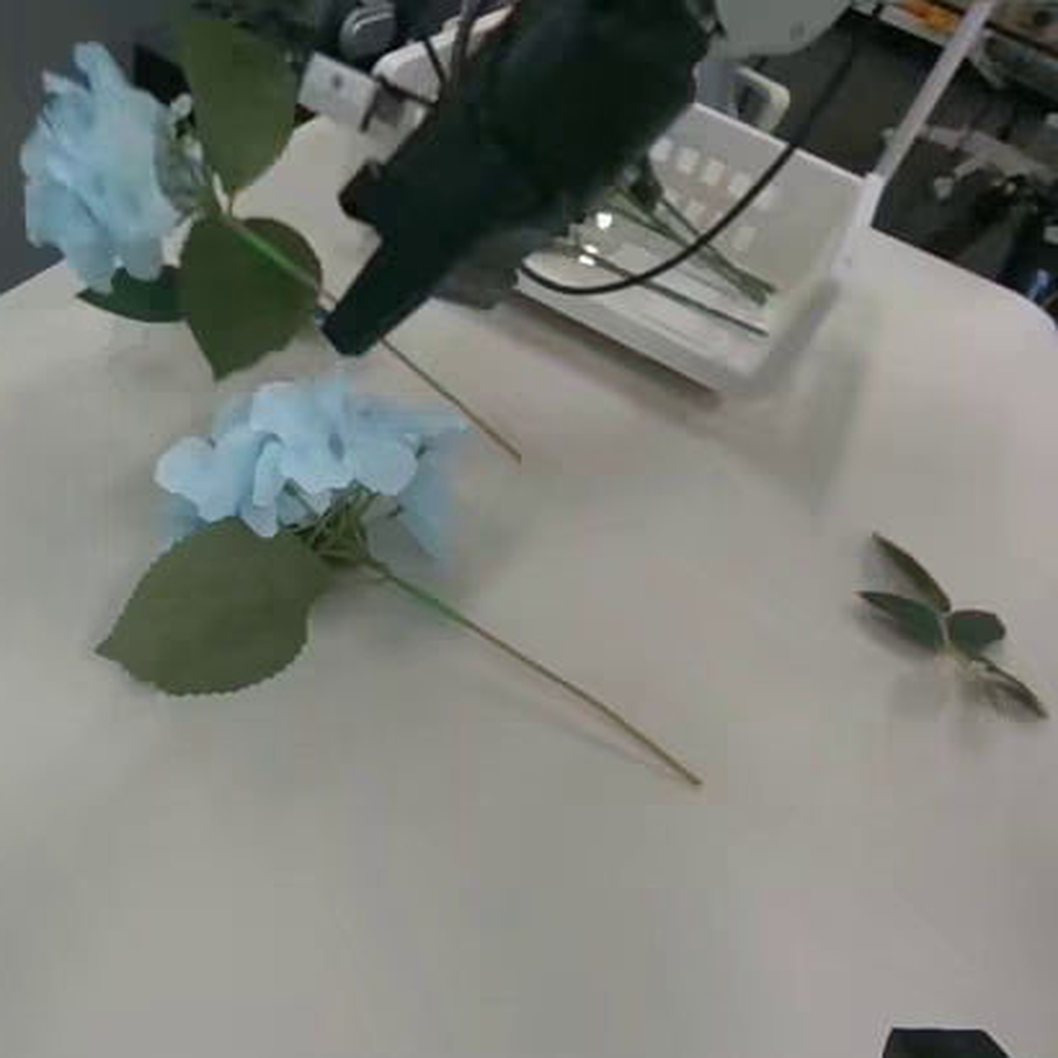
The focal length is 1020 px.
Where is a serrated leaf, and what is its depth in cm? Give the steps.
Position in the image: (230, 605)
Endpoints: (173, 692), (267, 541)
Span in the image = √((267 − 173)² + (692 − 541)²) = 178 px
True span ≈ 7.9 cm
Depth = focal length × true span / span in the image = 1020 × 7.9 / 178 = 45.3 cm
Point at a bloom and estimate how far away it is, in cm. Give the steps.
Position in the image: (277, 458)
Endpoints: (291, 525), (328, 377)
Span in the image = √((328 − 291)² + (525 − 377)²) = 153 px
True span ≈ 6.9 cm
Depth = focal length × true span / span in the image = 1020 × 6.9 / 153 = 46.0 cm
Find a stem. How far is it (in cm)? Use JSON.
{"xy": [375, 566], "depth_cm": 50.3}
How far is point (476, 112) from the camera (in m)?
0.415
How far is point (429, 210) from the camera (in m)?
0.430
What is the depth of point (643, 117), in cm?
41.7
